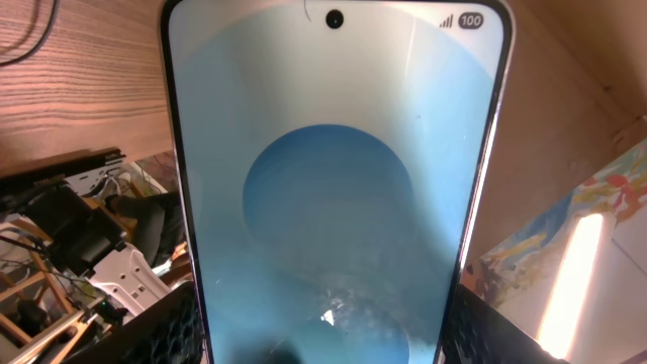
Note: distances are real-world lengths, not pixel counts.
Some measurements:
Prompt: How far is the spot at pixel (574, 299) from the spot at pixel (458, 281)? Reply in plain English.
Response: distance from the spot at pixel (574, 299) to the spot at pixel (458, 281) is roughly 238 cm

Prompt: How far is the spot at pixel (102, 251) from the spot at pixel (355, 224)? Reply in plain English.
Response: distance from the spot at pixel (102, 251) to the spot at pixel (355, 224) is roughly 48 cm

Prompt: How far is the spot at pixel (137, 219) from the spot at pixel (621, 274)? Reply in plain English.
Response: distance from the spot at pixel (137, 219) to the spot at pixel (621, 274) is roughly 278 cm

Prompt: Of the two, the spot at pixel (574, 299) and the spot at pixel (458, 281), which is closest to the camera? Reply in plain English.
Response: Measured from the camera, the closer of the spot at pixel (574, 299) and the spot at pixel (458, 281) is the spot at pixel (458, 281).

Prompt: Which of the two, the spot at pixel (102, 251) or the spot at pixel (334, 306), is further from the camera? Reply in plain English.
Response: When the spot at pixel (102, 251) and the spot at pixel (334, 306) are compared by camera distance, the farther is the spot at pixel (102, 251).

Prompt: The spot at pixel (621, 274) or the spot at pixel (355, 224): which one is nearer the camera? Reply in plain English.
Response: In this photo, of the spot at pixel (621, 274) and the spot at pixel (355, 224), the one closer to the camera is the spot at pixel (355, 224).

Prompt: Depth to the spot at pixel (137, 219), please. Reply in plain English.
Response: The image puts the spot at pixel (137, 219) at a depth of 147 cm.

